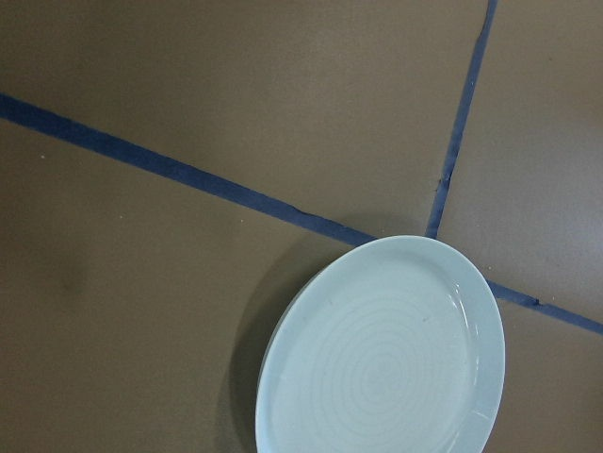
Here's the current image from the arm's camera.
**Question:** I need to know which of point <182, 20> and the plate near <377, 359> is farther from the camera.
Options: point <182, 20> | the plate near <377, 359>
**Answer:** the plate near <377, 359>

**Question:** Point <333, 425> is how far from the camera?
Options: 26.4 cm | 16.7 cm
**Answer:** 26.4 cm

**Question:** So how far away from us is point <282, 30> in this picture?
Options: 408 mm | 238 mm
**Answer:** 238 mm

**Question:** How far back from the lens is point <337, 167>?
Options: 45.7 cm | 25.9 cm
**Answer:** 25.9 cm

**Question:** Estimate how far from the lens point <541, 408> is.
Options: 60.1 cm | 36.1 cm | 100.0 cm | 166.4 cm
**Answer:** 36.1 cm

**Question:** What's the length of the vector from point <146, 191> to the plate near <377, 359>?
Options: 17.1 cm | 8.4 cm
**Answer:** 17.1 cm

